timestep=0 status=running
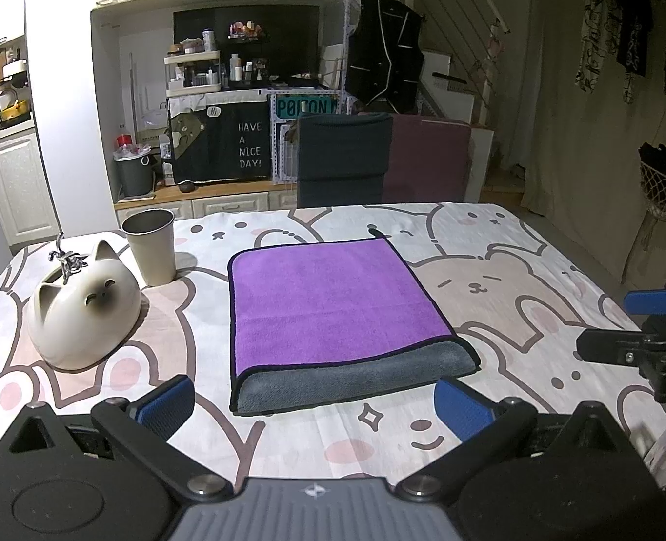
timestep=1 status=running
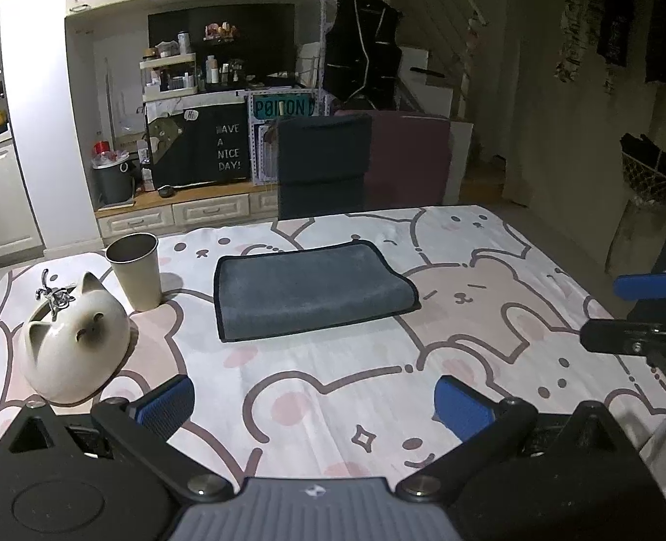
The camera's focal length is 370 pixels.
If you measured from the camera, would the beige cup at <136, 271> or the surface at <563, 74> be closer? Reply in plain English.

The beige cup at <136, 271>, I think.

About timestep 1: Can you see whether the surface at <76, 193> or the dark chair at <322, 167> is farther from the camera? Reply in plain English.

That would be the surface at <76, 193>.

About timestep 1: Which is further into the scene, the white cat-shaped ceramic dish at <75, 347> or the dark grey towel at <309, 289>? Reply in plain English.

It's the dark grey towel.

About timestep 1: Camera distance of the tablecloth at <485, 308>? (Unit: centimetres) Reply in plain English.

Roughly 57 centimeters from the viewpoint.

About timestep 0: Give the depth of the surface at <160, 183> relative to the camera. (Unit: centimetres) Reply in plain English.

217 centimeters.

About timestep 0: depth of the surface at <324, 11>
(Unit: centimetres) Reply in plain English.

The surface at <324, 11> sits about 201 centimeters away.

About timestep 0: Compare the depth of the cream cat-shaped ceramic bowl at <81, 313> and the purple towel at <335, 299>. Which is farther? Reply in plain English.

The purple towel is farther.

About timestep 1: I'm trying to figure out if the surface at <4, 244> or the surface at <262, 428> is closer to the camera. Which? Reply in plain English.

That would be the surface at <262, 428>.

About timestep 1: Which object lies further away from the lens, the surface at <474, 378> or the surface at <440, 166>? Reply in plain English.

The more distant is the surface at <440, 166>.

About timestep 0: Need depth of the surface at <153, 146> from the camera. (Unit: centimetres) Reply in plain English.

Estimated at 222 centimeters.

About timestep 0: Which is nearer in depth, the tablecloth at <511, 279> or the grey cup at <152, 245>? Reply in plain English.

The grey cup is the nearer one.

